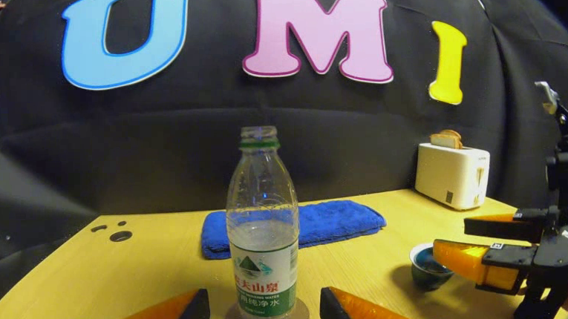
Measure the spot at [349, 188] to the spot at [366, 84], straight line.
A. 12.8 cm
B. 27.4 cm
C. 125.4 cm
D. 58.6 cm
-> B.
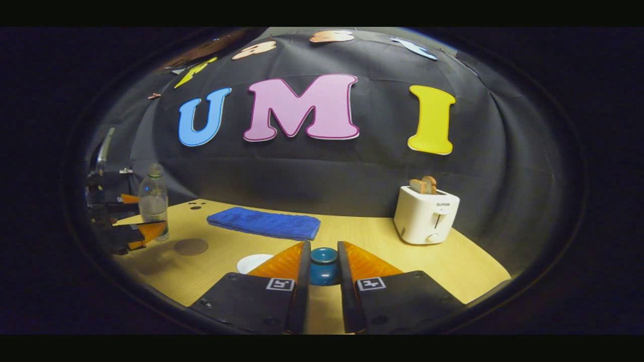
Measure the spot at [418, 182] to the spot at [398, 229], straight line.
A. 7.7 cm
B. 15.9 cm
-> B.
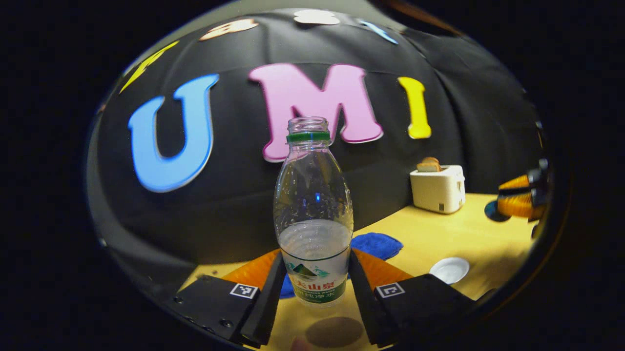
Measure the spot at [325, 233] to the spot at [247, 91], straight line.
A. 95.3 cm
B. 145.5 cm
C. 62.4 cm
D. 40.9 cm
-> D.
